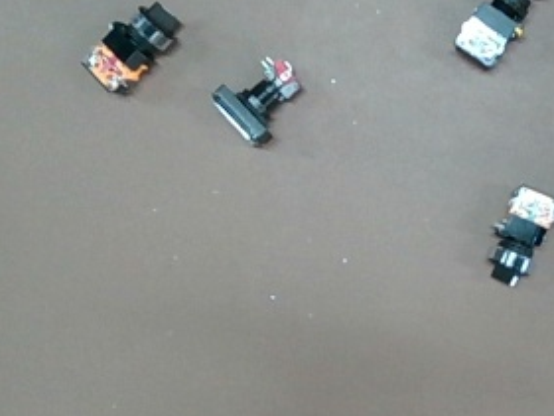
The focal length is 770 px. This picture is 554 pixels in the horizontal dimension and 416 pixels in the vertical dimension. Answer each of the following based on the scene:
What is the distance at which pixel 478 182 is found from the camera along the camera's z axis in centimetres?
60.4

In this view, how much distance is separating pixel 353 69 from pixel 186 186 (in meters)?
0.17

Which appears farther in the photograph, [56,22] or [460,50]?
[56,22]

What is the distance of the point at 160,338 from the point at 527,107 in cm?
36.0

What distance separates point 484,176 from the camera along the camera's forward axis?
0.60 meters

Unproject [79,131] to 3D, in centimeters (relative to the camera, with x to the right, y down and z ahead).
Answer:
(-15.9, -6.2, 67.2)

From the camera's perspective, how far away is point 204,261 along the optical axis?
655 mm

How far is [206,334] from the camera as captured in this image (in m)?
0.66

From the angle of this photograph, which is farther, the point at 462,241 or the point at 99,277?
the point at 99,277

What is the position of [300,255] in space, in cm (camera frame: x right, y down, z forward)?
(2.1, 3.9, 63.7)

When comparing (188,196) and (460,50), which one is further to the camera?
(188,196)

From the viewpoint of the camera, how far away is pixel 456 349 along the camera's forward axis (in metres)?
0.61

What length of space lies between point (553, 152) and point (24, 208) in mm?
441

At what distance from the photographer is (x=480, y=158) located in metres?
0.60

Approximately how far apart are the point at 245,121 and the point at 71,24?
0.557ft

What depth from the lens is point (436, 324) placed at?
24.23 inches

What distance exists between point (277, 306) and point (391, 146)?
0.16 meters

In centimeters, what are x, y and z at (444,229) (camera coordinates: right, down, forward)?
(13.7, 1.7, 61.2)

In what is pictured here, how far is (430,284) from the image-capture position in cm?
61.5

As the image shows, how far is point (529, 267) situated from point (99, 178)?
36.3cm

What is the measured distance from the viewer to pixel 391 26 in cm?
61.5
